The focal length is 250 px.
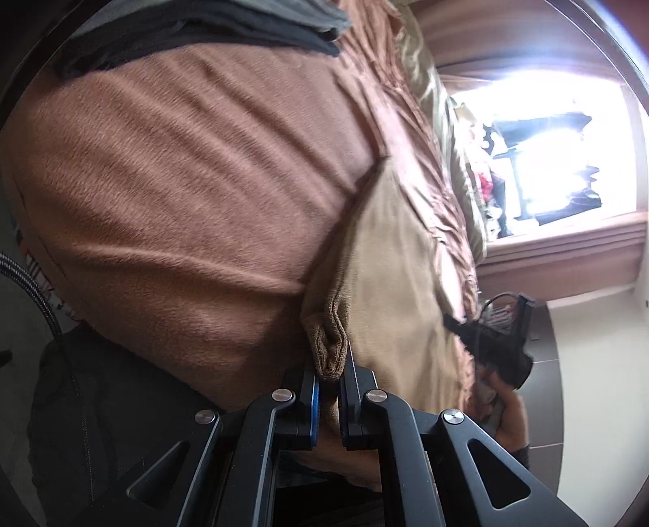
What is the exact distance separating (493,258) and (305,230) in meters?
1.937

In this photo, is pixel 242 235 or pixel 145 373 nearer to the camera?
pixel 145 373

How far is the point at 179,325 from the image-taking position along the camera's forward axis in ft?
0.283

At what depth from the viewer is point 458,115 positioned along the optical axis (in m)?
1.191

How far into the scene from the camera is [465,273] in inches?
34.32

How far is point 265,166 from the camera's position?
13.6 cm

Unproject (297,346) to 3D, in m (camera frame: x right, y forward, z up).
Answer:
(-0.015, 0.132, -0.036)

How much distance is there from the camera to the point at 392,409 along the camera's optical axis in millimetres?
70

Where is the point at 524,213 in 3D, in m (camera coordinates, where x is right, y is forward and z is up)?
(2.088, 1.935, 0.707)

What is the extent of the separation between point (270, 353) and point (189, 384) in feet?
0.142

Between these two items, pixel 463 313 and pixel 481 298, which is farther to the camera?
pixel 481 298

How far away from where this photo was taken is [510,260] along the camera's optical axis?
5.015 feet

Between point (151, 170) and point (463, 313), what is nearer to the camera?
point (151, 170)

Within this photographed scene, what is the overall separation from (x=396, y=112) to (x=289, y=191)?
616 mm

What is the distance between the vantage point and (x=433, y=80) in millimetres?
768

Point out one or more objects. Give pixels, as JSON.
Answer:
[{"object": "bright window", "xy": [547, 142]}]

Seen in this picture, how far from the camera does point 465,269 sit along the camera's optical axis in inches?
34.60

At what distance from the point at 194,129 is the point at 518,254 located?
2.041m
